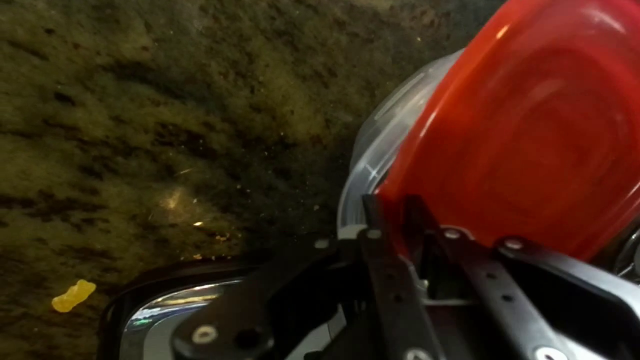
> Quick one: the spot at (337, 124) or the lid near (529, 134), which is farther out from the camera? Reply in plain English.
Farther: the spot at (337, 124)
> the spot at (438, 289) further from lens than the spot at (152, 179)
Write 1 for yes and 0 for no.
0
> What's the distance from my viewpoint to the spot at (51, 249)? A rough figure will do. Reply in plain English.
About 235 millimetres.
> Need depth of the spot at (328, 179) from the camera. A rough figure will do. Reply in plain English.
That's 265 millimetres.
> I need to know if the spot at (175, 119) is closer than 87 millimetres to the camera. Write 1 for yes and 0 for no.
0
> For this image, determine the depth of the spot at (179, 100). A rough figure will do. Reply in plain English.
Depth: 213 millimetres.
